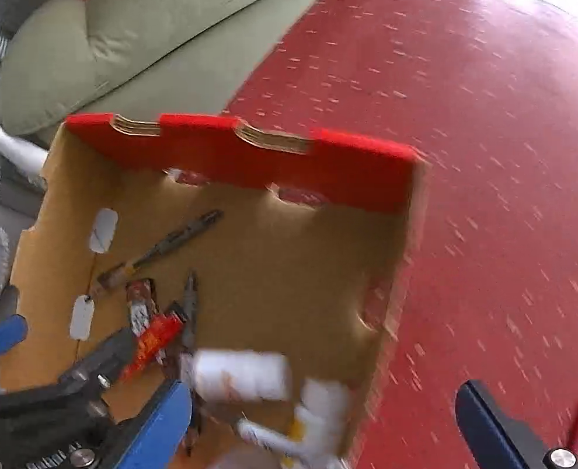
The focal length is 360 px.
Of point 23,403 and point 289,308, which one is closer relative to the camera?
point 23,403

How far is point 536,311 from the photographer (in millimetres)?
209

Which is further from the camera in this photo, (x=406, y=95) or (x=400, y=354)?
(x=406, y=95)

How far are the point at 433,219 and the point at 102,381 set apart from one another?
0.739ft

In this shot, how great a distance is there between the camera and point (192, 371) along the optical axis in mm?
239

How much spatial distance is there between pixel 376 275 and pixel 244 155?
0.383ft

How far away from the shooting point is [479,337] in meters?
0.215

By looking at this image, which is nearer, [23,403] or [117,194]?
[23,403]

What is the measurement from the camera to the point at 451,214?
0.786 ft

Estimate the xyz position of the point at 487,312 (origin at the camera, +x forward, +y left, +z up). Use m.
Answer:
(0.218, -0.137, -0.051)

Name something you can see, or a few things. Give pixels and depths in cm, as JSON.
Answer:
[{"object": "red speckled table", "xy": [553, 177], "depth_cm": 22.9}]

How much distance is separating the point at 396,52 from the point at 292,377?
28.1 centimetres

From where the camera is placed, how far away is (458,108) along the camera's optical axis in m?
0.258

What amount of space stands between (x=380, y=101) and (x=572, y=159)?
170mm

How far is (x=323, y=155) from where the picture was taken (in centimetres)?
18.7

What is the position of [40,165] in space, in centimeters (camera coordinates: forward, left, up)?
(61.3, 51.5, 16.1)

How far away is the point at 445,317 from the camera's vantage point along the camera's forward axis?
22.4cm

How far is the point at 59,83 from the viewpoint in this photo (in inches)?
20.87
